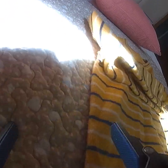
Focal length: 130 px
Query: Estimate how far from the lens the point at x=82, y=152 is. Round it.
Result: 0.14 m
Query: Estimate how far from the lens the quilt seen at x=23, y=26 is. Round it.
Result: 0.18 m
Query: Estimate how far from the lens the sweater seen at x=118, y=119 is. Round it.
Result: 0.19 m
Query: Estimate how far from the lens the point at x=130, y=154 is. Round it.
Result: 0.08 m
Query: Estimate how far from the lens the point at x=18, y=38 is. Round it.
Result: 0.16 m
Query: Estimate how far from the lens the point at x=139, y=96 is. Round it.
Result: 0.30 m
